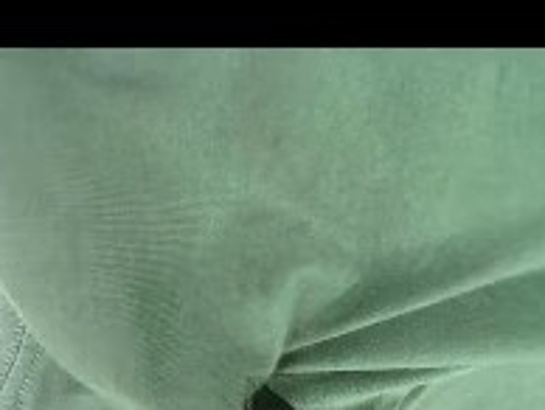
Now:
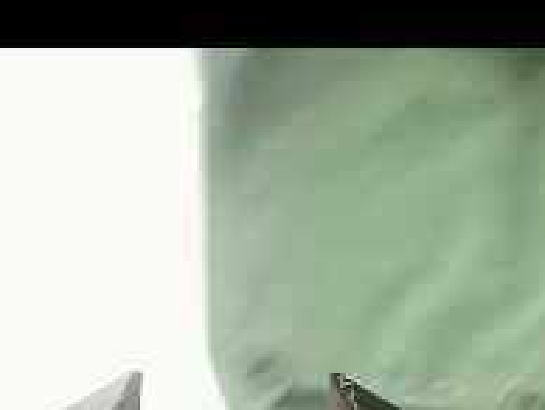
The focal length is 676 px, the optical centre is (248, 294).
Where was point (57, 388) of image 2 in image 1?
out of view
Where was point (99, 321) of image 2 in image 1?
out of view
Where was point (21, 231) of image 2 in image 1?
out of view
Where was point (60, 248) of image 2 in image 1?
out of view
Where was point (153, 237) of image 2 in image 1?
out of view
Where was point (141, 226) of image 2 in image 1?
out of view
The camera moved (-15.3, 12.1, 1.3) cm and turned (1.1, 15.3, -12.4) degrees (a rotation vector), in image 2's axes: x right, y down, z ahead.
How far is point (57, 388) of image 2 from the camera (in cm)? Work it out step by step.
In image 1: out of view, so can't triangulate
Depth by eye ≈ 24.9 cm
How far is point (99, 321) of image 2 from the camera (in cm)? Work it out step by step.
In image 1: out of view, so can't triangulate
Depth by eye ≈ 23.5 cm
